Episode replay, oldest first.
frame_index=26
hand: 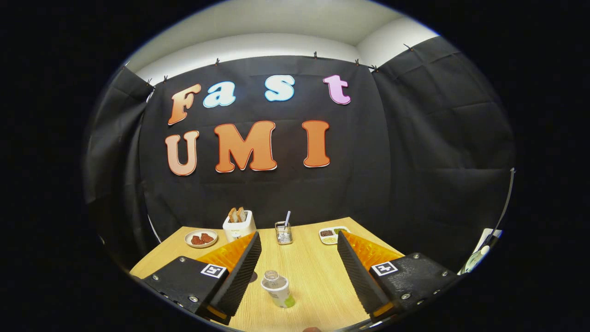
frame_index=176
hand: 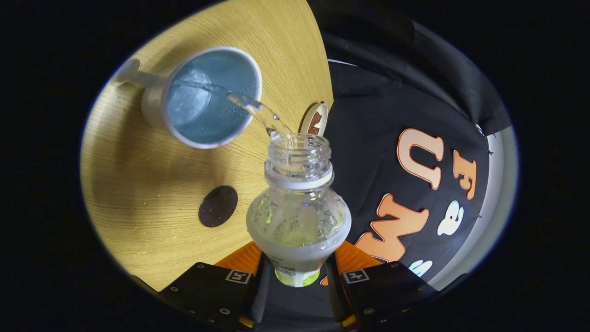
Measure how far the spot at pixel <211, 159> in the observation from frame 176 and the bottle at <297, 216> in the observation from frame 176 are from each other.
19.0 cm.
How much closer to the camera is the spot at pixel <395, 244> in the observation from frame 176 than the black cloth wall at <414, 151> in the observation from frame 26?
19.7 cm.
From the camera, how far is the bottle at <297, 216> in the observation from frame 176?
7.7 cm.
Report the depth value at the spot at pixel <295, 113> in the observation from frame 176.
38.6 cm.
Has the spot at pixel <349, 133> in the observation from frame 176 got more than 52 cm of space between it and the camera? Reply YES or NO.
YES.
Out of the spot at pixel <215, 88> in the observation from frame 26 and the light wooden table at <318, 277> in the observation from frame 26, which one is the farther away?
The spot at pixel <215, 88> in the observation from frame 26.
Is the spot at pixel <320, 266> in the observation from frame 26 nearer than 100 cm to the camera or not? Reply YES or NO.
YES.
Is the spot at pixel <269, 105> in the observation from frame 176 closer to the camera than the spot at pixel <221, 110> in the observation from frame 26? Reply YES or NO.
YES.
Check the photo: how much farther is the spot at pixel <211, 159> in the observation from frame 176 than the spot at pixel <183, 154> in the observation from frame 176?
5.3 cm.
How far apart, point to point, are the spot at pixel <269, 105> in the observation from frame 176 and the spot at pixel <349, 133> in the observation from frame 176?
48.7 cm.
